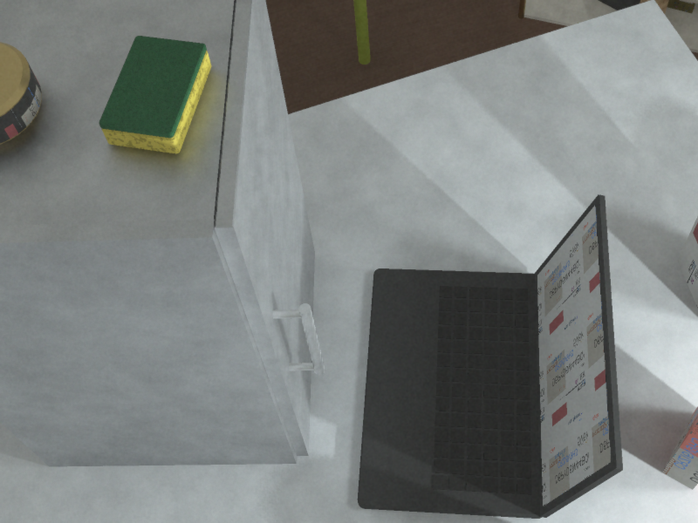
> Say which is more distant from the camera: the laptop at x=493, y=384 or the sponge at x=156, y=94. Return JSON.
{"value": "laptop"}
> Answer this for the image: point x=152, y=21 closer to the camera than point x=483, y=376? Return JSON.
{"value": true}
> How far away from the viewer does point x=490, y=307 sit, in mm? Return JSON.
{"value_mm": 1202}
> Which one is less deep in the scene, point x=192, y=25 or point x=516, y=473? Return JSON.
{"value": "point x=192, y=25"}
> Tell me the distance from the viewpoint to point x=181, y=437. Measure in mm. Return JSON.
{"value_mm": 1054}
> distance camera point x=450, y=507
Measure in mm. Return JSON.
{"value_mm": 1082}
